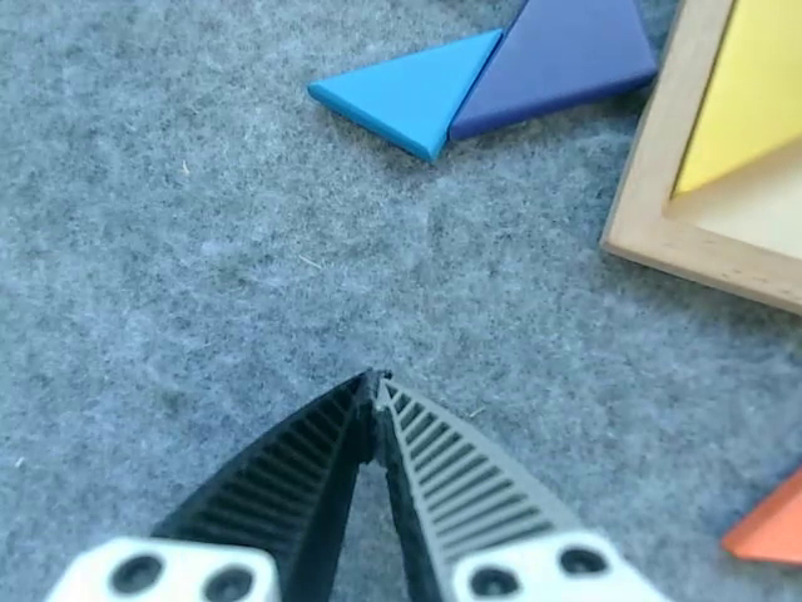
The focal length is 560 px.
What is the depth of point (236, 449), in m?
0.137
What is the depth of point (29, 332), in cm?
14.4
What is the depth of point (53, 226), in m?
0.145
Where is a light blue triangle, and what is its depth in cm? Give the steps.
Pixel: (407, 93)
Edges: (404, 56), (433, 159)
Span in the image = sqrt((433 - 404)^2 + (159 - 56)^2) = 107 px
True span: about 2.4 cm
Distance from the camera = focal length * true span / span in the image = 560 * 2.4 / 107 = 12.6 cm
